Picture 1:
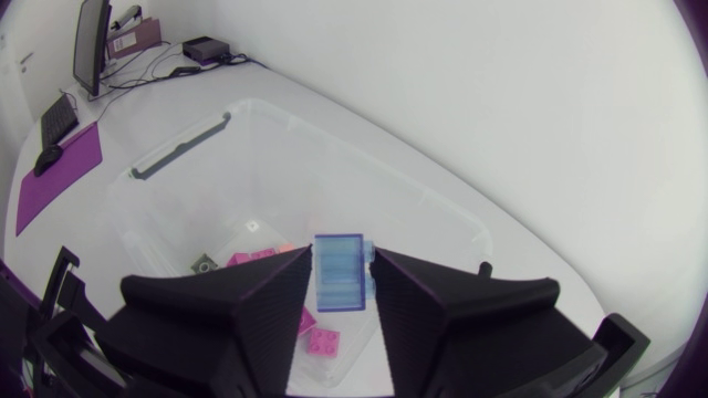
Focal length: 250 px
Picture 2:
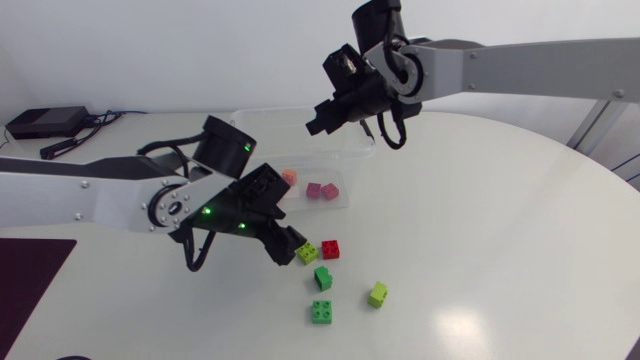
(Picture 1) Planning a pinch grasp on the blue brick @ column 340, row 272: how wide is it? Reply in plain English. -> Width-wise, the blue brick @ column 340, row 272 comes in at 2.0 cm.
